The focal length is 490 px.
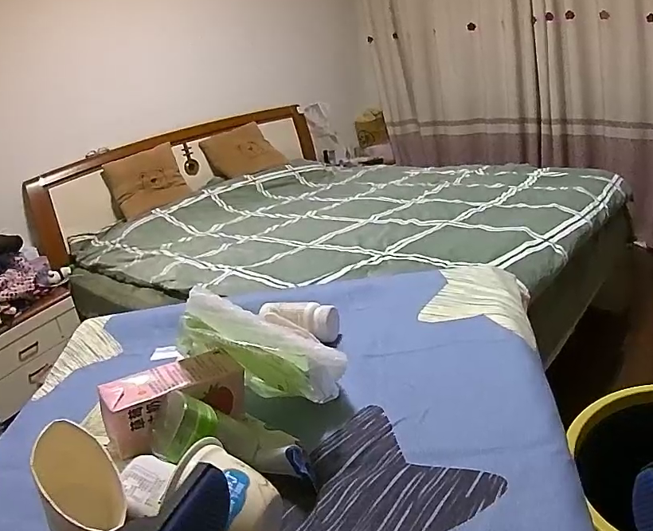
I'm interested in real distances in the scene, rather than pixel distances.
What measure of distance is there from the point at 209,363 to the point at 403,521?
20.3 centimetres

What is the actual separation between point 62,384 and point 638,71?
301.5 cm

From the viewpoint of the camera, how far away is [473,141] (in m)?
3.186

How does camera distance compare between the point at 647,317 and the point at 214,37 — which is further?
the point at 214,37

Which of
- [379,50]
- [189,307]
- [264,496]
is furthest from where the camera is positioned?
[379,50]

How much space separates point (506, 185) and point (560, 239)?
2.331ft

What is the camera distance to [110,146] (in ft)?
8.201

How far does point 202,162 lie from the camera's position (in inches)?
110.82

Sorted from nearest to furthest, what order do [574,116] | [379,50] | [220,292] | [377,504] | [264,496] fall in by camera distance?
1. [264,496]
2. [377,504]
3. [220,292]
4. [574,116]
5. [379,50]

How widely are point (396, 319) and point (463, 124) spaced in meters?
2.981

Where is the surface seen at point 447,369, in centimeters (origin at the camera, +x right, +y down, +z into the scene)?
(11.1, 9.6, 43.6)

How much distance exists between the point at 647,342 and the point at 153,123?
110.44 inches

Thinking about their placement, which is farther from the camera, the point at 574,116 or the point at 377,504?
the point at 574,116

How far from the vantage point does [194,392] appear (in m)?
0.368

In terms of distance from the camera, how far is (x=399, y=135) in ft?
11.794

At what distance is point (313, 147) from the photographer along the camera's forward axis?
3.409 metres

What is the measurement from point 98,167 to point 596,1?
2.948 m

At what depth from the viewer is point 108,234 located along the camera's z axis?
226.8 centimetres

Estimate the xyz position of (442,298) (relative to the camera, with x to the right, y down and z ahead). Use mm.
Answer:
(134, 38, 557)

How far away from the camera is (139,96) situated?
257.7 centimetres

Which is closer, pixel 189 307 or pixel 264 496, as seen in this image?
pixel 264 496

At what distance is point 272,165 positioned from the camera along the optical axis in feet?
9.704

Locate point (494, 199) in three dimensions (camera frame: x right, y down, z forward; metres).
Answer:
(0.611, -0.254, 1.732)
